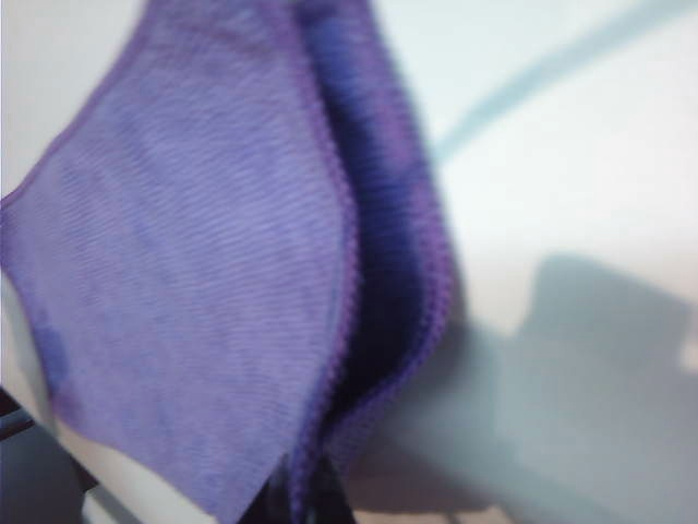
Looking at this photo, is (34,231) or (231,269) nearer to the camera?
(231,269)

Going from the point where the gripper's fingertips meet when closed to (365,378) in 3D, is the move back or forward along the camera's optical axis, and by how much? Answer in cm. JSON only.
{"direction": "forward", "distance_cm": 2.6}

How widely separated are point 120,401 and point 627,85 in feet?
0.83

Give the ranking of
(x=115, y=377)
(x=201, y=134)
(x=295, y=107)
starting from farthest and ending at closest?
(x=115, y=377)
(x=201, y=134)
(x=295, y=107)

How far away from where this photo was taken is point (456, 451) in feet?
0.38

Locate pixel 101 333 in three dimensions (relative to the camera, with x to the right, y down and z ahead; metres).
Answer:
(-0.120, 0.035, 0.237)

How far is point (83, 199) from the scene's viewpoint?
0.20m

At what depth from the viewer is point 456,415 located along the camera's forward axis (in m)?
0.11

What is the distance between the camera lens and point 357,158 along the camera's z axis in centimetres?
10.6

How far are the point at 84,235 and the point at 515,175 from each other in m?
0.19

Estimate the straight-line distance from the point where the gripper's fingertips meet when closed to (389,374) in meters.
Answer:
0.03

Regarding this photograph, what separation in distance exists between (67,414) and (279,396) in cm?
24.9

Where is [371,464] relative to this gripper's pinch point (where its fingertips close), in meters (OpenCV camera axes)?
(0.013, 0.020, 0.045)

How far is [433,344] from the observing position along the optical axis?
0.355 ft

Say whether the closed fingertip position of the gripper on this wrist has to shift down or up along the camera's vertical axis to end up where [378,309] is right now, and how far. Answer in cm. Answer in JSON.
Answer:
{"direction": "up", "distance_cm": 2.6}

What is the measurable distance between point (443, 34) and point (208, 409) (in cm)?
15.2

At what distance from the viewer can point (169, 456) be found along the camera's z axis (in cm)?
22.3

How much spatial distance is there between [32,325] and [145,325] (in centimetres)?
16.5

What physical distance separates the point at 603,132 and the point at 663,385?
41 mm

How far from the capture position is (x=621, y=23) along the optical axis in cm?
6.8

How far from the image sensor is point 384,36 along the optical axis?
0.307 ft

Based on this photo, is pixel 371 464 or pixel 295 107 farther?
pixel 371 464

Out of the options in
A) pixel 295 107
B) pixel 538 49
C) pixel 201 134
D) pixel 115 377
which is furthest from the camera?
pixel 115 377

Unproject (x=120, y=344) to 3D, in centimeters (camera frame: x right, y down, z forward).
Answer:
(-10.6, 3.8, 22.5)

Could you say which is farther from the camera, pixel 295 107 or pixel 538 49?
pixel 295 107

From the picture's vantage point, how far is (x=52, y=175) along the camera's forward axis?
8.67 inches

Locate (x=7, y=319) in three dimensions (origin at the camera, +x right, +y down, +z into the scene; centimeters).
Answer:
(-30.4, 5.1, 43.4)
